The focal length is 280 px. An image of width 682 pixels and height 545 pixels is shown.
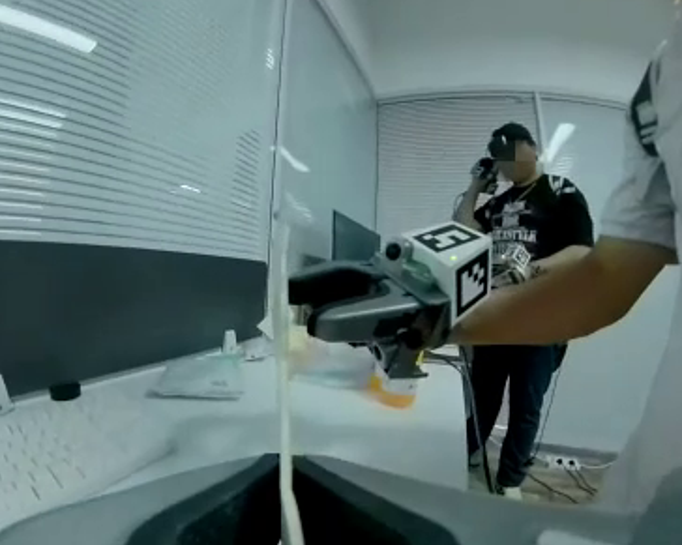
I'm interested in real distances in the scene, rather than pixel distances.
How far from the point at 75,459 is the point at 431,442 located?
447 mm

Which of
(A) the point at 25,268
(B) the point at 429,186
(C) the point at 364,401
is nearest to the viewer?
(A) the point at 25,268

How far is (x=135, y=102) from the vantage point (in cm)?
46.6

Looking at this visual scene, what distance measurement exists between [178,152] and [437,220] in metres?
1.792

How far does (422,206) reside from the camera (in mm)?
2068

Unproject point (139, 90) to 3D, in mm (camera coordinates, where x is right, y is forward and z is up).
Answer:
(-404, 471, 414)

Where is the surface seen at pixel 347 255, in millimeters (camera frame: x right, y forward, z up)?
(28, 1179, 70)

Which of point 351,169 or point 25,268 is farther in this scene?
point 351,169

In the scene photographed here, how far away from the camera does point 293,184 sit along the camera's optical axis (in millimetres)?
1074

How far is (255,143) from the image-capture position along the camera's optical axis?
33.45 inches

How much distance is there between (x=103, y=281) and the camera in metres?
0.386

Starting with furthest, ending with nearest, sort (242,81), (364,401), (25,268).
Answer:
(242,81) → (364,401) → (25,268)

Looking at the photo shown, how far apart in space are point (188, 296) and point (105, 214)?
9.81 inches

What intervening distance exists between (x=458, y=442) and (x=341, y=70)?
183.2 cm

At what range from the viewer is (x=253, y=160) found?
0.846 meters

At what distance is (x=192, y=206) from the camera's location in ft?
2.056

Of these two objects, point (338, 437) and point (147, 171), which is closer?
point (338, 437)

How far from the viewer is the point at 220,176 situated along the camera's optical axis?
2.346 ft

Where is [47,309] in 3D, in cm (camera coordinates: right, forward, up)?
(-44.6, 29.0, -4.0)

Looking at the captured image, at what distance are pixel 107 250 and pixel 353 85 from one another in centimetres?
179.5

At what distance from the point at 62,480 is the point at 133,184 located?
1.770ft

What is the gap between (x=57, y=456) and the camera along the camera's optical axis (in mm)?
150

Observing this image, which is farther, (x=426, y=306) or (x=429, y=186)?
(x=429, y=186)
